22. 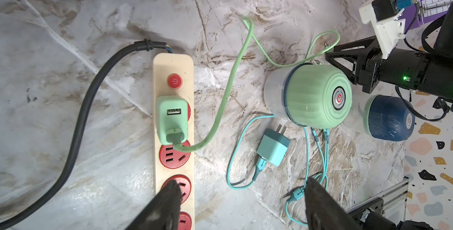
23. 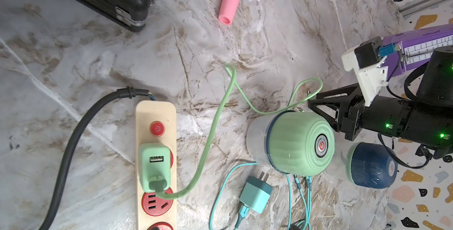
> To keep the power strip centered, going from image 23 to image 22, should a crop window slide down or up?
Up.
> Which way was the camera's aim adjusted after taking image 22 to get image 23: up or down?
Up.
